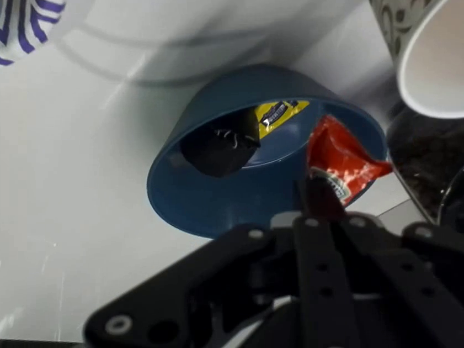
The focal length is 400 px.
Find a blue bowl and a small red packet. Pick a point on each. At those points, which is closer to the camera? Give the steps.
Blue bowl: pixel (203, 203), depth ≈ 34.2 cm
Small red packet: pixel (340, 162), depth ≈ 16.6 cm
Compare the depths: 16.6 < 34.2
Answer: small red packet
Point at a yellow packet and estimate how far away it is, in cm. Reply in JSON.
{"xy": [274, 112], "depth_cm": 30.0}
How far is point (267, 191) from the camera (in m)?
0.361
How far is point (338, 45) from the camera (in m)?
0.291
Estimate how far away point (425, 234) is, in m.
0.117
